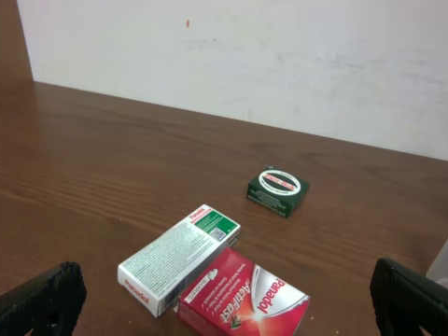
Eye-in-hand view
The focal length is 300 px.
* **object width the dark green box @ (277, 190):** 6.6 centimetres.
